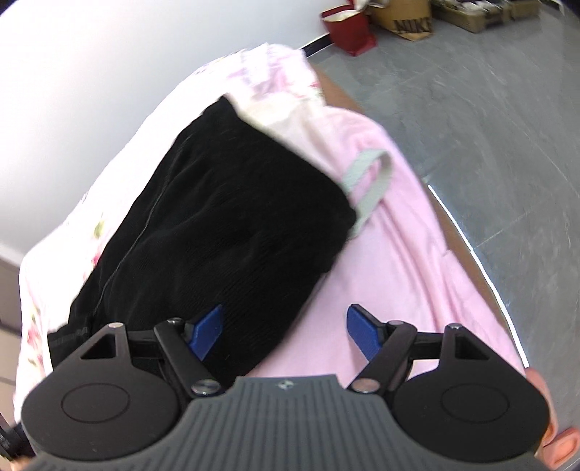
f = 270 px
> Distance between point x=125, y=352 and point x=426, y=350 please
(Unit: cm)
Roughly 9.9 cm.
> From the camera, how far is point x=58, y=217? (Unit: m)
Roughly 1.559 m.
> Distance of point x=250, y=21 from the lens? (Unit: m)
Roughly 1.152 m.
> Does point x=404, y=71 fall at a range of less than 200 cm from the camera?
Yep.
